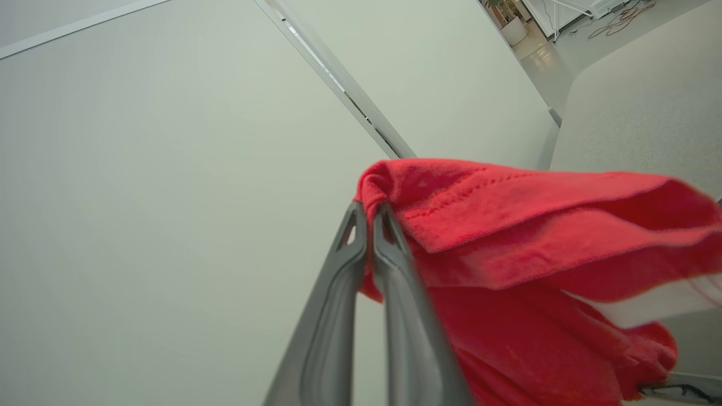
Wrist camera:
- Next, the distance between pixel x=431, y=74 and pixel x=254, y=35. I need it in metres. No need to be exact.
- 0.56 metres.
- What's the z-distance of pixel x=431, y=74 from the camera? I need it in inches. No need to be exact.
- 36 inches.
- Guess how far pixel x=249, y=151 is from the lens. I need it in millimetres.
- 535 millimetres.
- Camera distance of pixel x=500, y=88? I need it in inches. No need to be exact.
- 43 inches.
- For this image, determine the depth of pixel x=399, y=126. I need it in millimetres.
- 783 millimetres.
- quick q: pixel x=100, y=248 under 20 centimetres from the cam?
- Nope.
